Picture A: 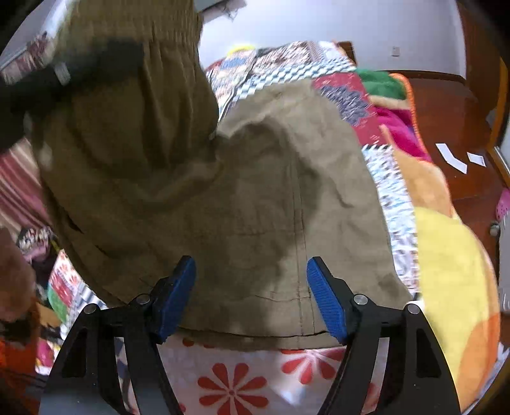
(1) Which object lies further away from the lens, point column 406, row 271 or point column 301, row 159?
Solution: point column 301, row 159
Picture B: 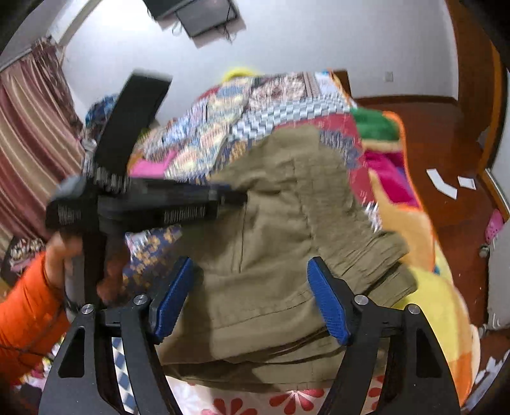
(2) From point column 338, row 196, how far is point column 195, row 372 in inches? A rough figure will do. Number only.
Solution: 7
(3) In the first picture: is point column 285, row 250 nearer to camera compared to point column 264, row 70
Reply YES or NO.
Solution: YES
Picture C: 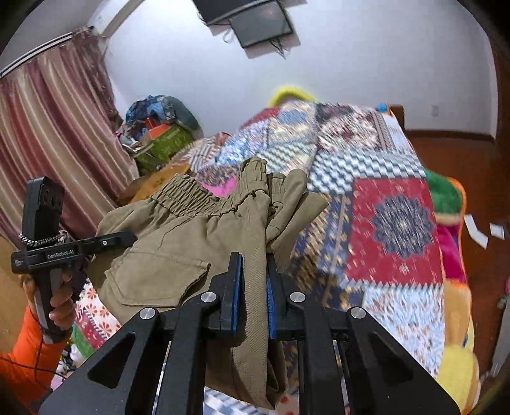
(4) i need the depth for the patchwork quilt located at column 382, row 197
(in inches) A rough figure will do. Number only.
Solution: 11
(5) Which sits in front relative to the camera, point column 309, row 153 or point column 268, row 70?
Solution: point column 309, row 153
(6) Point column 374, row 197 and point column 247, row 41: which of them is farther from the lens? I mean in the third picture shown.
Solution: point column 247, row 41
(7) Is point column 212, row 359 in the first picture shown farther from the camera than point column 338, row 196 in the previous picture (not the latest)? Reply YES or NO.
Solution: NO
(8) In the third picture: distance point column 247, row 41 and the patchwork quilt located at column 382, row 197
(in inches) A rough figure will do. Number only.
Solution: 55
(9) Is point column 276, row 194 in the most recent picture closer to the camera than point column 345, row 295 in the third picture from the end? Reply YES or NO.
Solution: NO
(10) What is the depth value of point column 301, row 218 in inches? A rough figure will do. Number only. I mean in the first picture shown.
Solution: 5
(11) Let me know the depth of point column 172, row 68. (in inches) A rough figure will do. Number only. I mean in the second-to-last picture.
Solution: 48
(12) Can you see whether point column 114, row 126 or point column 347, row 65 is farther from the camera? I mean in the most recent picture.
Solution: point column 114, row 126
